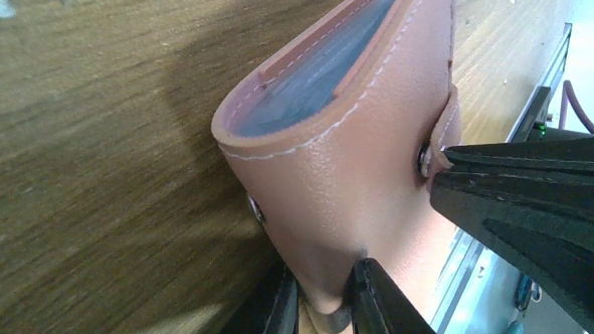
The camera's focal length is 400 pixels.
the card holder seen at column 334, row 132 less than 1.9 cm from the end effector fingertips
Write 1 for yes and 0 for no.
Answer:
0
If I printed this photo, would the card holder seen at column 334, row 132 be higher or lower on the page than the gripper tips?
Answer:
higher
